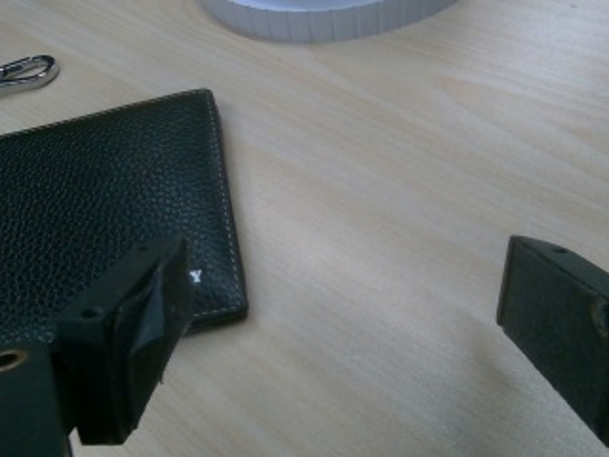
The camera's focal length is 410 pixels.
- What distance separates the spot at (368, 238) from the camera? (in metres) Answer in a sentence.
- From where the picture was taken, the spot at (368, 238) is about 0.141 meters away.
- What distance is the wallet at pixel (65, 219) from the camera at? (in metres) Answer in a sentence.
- Looking through the camera, the wallet at pixel (65, 219) is about 0.147 meters away.
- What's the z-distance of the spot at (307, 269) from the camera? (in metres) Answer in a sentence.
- From the lens, the spot at (307, 269) is about 0.140 meters away.
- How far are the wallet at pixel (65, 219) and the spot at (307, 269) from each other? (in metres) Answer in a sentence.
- In the real scene, the wallet at pixel (65, 219) and the spot at (307, 269) are separated by 0.089 meters, point to point.
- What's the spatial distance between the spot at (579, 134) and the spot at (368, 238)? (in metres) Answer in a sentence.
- The distance of the spot at (579, 134) from the spot at (368, 238) is about 0.085 meters.
